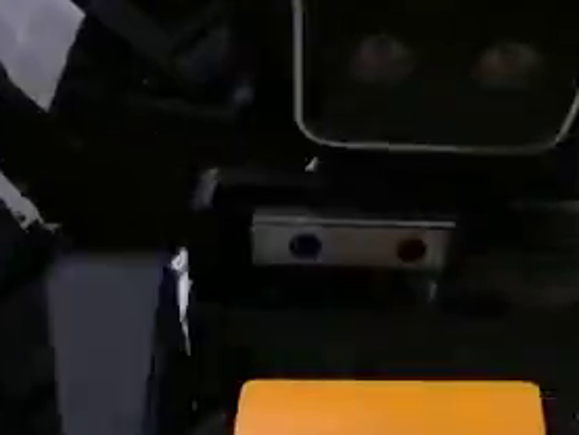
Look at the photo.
Prompt: I want to know how far pixel (x=310, y=329) is from the camera.
Response: Around 16 cm

Prompt: I want to know how far pixel (x=195, y=61) is from the camera.
Response: Around 24 cm

Prompt: I want to know how far pixel (x=214, y=84) is from the camera.
Response: Around 23 cm

Prompt: I want to know how far pixel (x=21, y=410) is from the camera.
Response: Around 42 cm

